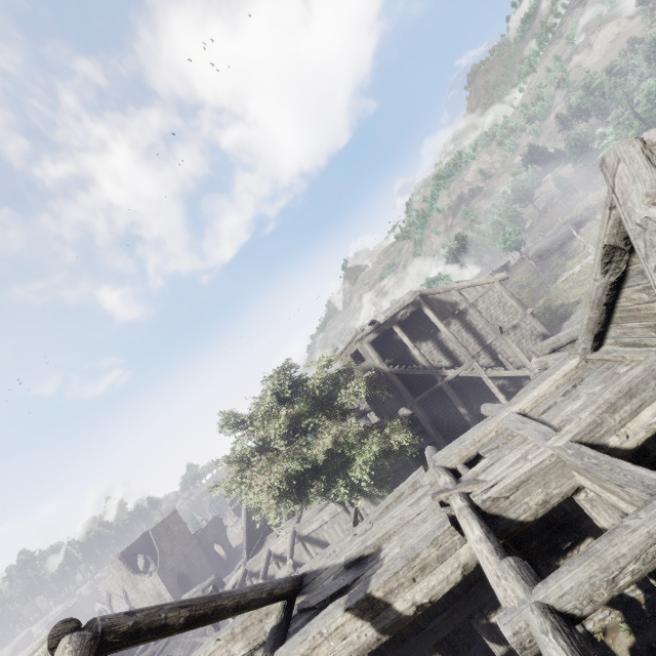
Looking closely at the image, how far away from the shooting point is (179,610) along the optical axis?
541 cm

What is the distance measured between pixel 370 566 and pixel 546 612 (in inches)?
160

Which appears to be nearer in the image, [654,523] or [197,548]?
[654,523]

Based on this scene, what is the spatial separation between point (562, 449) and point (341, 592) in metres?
5.06

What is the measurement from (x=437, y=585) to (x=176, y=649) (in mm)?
29075

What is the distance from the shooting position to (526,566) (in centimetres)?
417

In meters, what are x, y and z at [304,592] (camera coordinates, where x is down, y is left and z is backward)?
(6.28, 0.55, -7.77)

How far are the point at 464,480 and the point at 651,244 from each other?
5.60m

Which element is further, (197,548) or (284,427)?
(197,548)

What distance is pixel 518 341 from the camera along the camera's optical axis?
877 inches

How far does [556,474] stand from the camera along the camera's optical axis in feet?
18.5

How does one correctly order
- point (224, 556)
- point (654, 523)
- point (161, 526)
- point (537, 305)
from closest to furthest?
point (654, 523), point (537, 305), point (161, 526), point (224, 556)

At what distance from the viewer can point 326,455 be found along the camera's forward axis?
1523 centimetres

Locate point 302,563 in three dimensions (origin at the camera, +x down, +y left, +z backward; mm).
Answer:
(15901, 1698, -22172)

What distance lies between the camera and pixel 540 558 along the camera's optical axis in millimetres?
7977

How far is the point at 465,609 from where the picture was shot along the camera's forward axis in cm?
814

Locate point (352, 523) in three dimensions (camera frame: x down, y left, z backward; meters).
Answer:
(6.61, -0.82, -11.10)

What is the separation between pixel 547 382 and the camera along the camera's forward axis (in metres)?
7.72

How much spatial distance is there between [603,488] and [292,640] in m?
6.13

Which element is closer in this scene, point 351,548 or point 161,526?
point 351,548

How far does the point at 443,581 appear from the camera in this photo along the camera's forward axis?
571 centimetres

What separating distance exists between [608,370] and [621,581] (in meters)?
4.69

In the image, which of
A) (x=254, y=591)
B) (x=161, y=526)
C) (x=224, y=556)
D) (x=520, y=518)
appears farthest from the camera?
(x=224, y=556)
